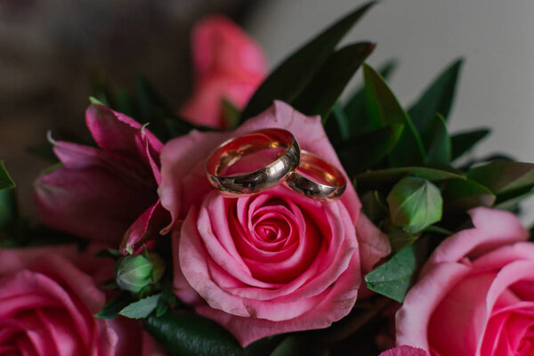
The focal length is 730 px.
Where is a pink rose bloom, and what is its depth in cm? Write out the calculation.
Location: (264, 240)
Edges: (161, 157), (350, 308)
Size in pixels = √((350 - 161)² + (308 - 157)²) = 242 px
Real size ≈ 5.8 cm
Distance from the camera = focal length · real size / size in pixels = 730 · 5.8 / 242 = 17.5 cm
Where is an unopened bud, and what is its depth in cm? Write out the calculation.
Location: (139, 271)
Edges: (116, 279), (164, 262)
Size in pixels = √((164 - 116)² + (279 - 262)²) = 51 px
Real size ≈ 1.2 cm
Distance from the camera = focal length · real size / size in pixels = 730 · 1.2 / 51 = 17.2 cm
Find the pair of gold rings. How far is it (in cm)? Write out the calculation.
Location: (275, 171)
Edges: (207, 158), (344, 178)
Size in pixels = √((344 - 207)² + (178 - 158)²) = 138 px
Real size ≈ 3.4 cm
Distance from the camera = focal length · real size / size in pixels = 730 · 3.4 / 138 = 18.0 cm
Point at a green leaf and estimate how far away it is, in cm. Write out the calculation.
Location: (398, 174)
Edges: (355, 180), (460, 173)
Size in pixels = √((460 - 355)² + (180 - 173)²) = 105 px
Real size ≈ 2.8 cm
Distance from the camera = focal length · real size / size in pixels = 730 · 2.8 / 105 = 19.5 cm
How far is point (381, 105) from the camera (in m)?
0.21
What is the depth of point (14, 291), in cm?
19.2
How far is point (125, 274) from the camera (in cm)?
17.7
